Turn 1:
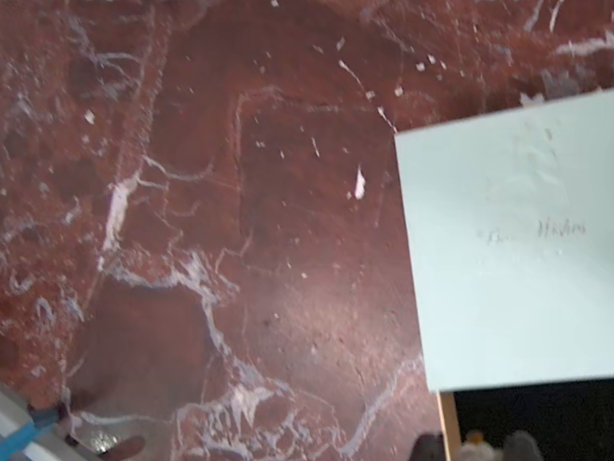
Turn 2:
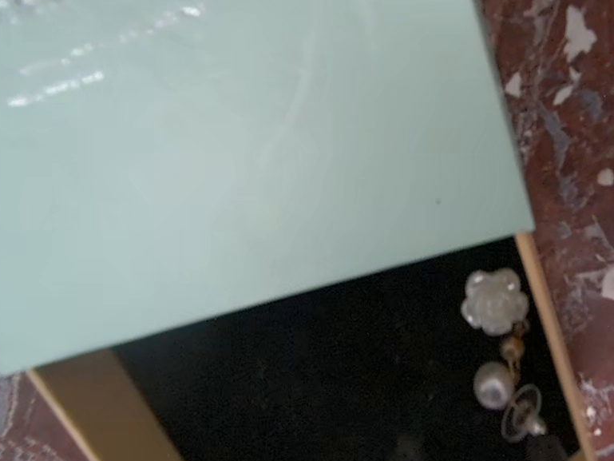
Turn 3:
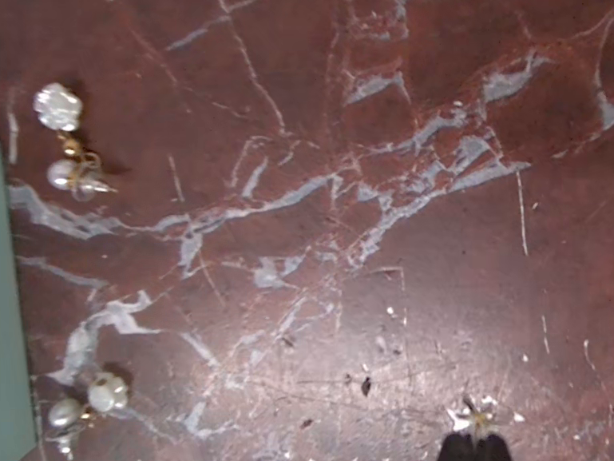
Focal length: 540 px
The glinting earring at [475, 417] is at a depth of 16 cm.
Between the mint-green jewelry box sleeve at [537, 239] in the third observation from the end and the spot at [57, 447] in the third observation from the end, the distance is 29 cm.
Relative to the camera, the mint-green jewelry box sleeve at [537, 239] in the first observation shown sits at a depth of 18 cm.
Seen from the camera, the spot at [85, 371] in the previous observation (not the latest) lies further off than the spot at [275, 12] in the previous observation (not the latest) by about 5 cm.
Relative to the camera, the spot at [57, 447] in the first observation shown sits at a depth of 36 cm.
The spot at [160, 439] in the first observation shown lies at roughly 32 cm from the camera.
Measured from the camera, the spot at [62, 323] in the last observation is 19 cm away.
